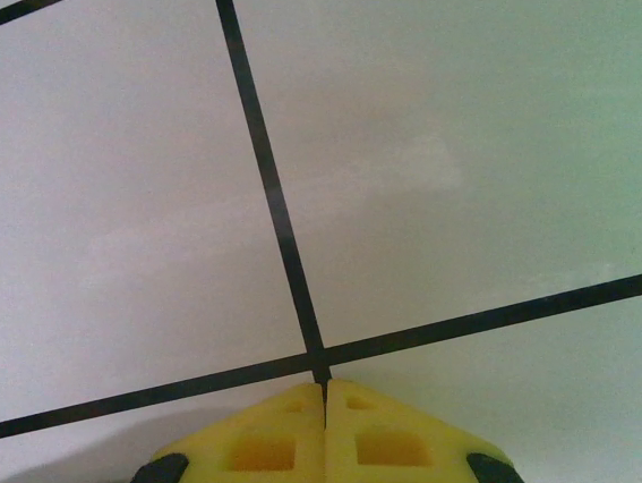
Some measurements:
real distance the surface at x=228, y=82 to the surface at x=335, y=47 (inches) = 1
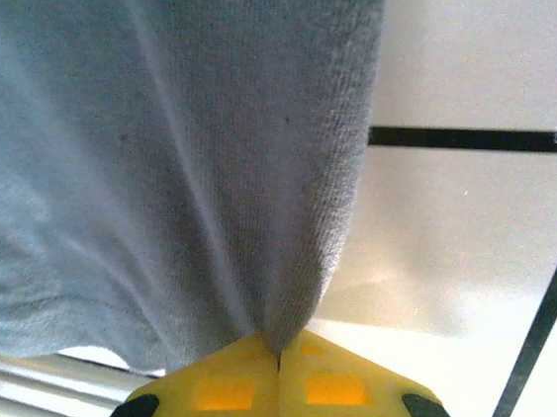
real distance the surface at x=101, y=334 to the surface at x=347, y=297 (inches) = 3
